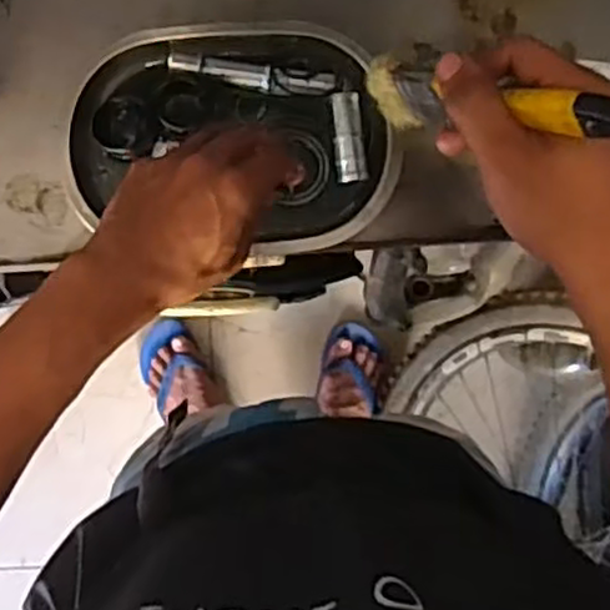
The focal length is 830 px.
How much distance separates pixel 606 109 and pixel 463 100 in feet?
0.216

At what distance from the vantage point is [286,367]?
140.8 centimetres

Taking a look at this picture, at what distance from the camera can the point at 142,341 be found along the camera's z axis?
1.373 meters

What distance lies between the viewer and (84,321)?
44.4 centimetres

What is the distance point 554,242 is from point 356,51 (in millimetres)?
215

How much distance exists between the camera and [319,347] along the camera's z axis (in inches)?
55.57

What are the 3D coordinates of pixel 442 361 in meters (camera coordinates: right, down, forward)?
(0.194, 0.076, 1.285)

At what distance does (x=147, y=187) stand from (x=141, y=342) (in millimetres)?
934

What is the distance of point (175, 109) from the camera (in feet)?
1.807

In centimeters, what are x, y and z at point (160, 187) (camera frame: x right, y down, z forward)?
(-8.3, -6.7, 46.8)

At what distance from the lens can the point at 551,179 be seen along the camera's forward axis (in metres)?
0.393

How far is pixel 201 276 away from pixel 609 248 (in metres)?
0.204

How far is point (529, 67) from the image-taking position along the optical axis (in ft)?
1.363

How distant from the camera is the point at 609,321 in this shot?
402 millimetres

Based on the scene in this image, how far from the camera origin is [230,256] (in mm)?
475

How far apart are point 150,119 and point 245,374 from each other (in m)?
0.903

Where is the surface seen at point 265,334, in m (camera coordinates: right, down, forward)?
(-0.069, 0.046, 1.409)
